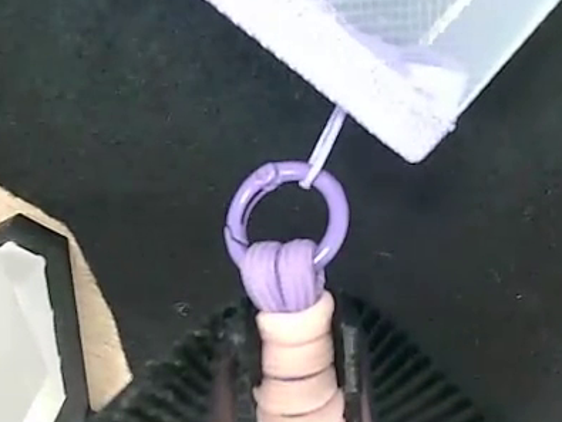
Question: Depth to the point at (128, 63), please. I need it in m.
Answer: 0.151 m.

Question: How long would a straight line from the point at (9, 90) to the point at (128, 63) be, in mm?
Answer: 29 mm.

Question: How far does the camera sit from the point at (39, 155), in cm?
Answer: 16.2 cm.

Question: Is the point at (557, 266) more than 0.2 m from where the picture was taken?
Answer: No.

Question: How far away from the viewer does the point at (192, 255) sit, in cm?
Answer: 16.8 cm.

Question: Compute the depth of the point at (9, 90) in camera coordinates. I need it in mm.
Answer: 157 mm.

